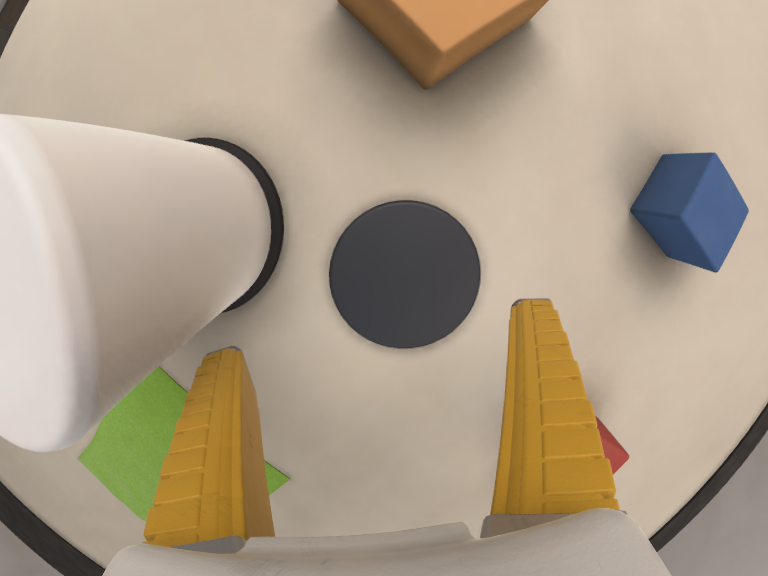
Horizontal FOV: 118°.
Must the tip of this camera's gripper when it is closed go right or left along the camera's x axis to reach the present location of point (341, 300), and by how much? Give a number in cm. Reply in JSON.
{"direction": "left", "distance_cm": 2.5}

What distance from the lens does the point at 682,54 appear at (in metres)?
0.20

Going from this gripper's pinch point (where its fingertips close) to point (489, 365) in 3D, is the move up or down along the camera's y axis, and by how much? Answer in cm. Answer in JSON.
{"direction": "down", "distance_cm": 2.8}

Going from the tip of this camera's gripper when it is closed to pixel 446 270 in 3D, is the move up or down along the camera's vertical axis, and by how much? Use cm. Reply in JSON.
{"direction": "up", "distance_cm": 4.0}

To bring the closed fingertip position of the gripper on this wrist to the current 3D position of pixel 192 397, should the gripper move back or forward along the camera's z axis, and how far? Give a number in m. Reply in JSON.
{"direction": "back", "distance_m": 0.052}

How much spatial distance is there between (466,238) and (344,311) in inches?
3.63

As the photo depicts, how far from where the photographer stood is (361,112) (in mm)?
216

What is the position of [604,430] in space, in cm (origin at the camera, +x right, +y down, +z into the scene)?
(17.2, 11.1, 24.1)

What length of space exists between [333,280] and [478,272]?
9.4cm

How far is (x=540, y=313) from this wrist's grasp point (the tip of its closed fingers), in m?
0.07

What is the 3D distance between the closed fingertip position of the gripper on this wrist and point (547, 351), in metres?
0.08

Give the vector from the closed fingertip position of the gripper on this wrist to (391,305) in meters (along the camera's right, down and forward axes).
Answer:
(0.008, -0.018, 0.077)

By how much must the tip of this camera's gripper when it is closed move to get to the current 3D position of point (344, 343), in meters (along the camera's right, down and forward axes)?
(-0.025, 0.009, 0.090)

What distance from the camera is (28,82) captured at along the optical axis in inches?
7.54

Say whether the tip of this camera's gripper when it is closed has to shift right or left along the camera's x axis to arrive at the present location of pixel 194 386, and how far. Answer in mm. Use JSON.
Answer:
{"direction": "left", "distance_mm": 68}

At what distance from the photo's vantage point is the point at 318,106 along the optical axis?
0.21 metres

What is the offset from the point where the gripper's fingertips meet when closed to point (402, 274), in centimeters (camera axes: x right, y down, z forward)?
(1.5, -3.8, 7.1)

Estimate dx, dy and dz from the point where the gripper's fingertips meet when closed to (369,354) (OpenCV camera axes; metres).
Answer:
(-0.007, 0.017, 0.092)

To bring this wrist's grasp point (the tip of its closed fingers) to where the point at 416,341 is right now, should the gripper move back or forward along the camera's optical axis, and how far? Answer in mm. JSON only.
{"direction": "forward", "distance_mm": 84}

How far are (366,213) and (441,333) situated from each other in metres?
0.09
